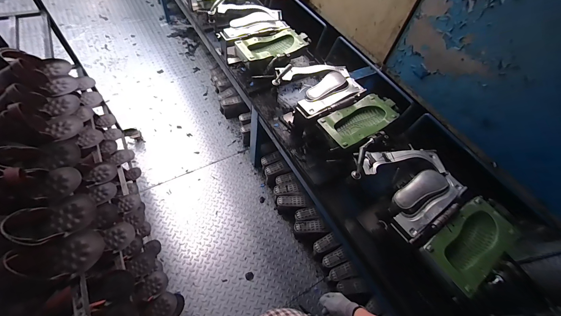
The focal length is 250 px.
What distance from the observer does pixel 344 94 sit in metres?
1.165

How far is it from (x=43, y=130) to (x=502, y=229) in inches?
58.66

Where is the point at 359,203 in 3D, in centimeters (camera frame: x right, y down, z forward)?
(34.4, 19.7, 108.1)

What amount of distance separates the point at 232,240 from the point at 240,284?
256 millimetres

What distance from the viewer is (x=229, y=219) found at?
1616 mm

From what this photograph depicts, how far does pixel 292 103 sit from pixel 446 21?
997mm

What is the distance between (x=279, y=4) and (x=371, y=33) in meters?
0.696

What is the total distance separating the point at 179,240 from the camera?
59.11 inches

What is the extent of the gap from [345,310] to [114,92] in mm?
2285

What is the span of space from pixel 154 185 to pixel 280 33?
1.248 meters

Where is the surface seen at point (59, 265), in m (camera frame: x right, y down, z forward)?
(-0.472, 0.230, 0.528)

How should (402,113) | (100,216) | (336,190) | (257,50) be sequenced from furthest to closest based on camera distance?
(257,50) → (402,113) → (336,190) → (100,216)

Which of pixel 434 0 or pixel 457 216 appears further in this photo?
pixel 434 0

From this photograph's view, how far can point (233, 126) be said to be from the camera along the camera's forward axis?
2.039m

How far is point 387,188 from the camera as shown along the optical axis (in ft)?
3.697

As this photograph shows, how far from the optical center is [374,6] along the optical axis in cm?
169.7

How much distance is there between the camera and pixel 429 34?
150.3 centimetres

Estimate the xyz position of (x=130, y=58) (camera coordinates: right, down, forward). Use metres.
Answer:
(-1.410, -0.932, 2.323)

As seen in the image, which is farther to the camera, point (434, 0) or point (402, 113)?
point (434, 0)

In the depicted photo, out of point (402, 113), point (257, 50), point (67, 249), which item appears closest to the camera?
point (67, 249)

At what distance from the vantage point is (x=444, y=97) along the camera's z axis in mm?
1563

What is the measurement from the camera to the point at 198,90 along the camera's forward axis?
7.276ft

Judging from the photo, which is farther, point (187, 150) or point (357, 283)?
point (187, 150)
